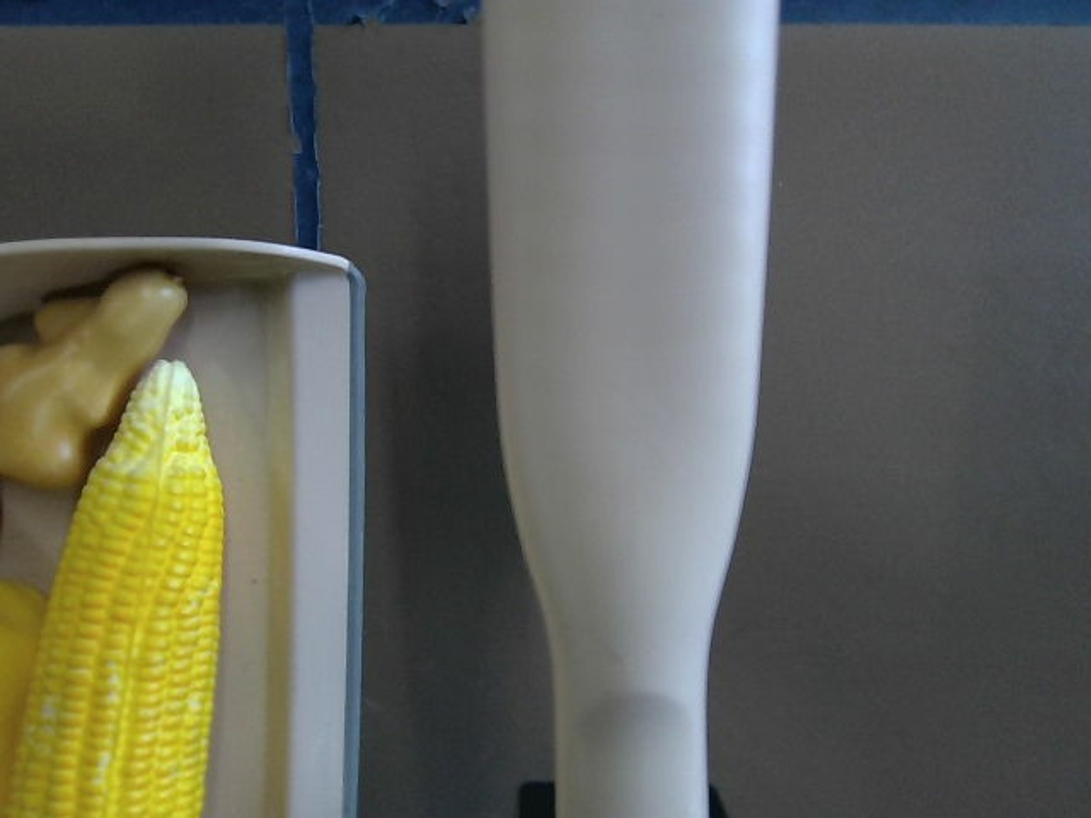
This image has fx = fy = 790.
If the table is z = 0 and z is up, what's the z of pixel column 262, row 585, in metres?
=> It's 0.054 m up.
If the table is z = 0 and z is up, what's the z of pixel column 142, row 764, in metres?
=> It's 0.107 m up.
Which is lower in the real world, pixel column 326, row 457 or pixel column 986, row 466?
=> Pixel column 986, row 466 is lower.
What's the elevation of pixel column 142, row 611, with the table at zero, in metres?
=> It's 0.089 m up.
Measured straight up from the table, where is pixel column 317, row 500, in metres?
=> Its height is 0.043 m.
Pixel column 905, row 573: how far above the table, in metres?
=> Its height is 0.000 m.
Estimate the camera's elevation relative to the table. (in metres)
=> The camera is at 0.290 m.
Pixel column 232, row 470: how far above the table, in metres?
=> Its height is 0.050 m.
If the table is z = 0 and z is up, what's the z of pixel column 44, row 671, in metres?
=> Its height is 0.101 m.
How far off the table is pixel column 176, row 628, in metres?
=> It's 0.090 m up.
